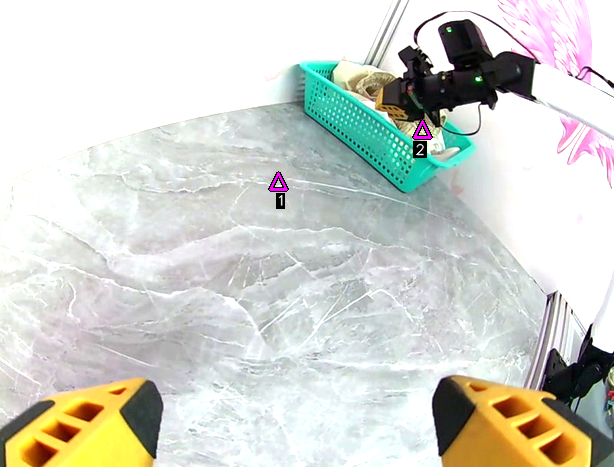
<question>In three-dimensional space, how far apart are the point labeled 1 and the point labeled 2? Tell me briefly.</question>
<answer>Roughly 27.6 cm.</answer>
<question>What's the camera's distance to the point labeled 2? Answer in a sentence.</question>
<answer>That's 51.5 cm.</answer>
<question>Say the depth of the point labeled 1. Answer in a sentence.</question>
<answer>It's 47.1 cm away.</answer>
